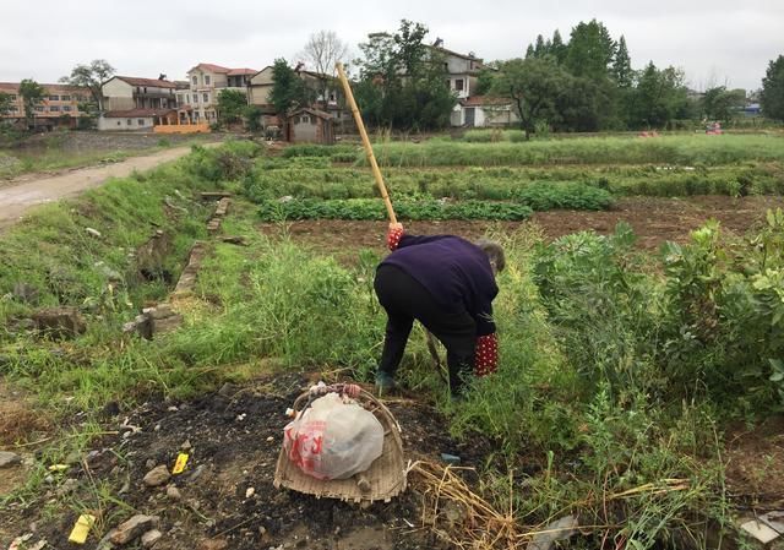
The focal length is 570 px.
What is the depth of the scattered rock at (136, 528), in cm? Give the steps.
Edges: (112, 544), (154, 516)
Actual span ≈ 20.8 cm
Span in pixels = √((154 − 112)² + (544 − 516)²) = 50 px
Depth = focal length × actual span / span in pixels = 570 × 20.8 / 50 = 237.1 cm
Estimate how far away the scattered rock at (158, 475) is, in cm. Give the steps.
Edges: (144, 483), (169, 470)
Actual span ≈ 13.3 cm
Span in pixels = √((169 − 144)² + (483 − 470)²) = 28 px
Depth = focal length × actual span / span in pixels = 570 × 13.3 / 28 = 270.8 cm
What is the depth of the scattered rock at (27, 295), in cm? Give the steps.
Edges: (12, 293), (38, 293)
Actual span ≈ 25.3 cm
Span in pixels = 38 − 12 = 26 px
Depth = focal length × actual span / span in pixels = 570 × 25.3 / 26 = 554.7 cm
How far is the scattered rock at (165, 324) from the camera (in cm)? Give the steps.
Edges: (153, 327), (183, 321)
Actual span ≈ 25.1 cm
Span in pixels = √((183 − 153)² + (327 − 321)²) = 31 px
Depth = focal length × actual span / span in pixels = 570 × 25.1 / 31 = 461.5 cm
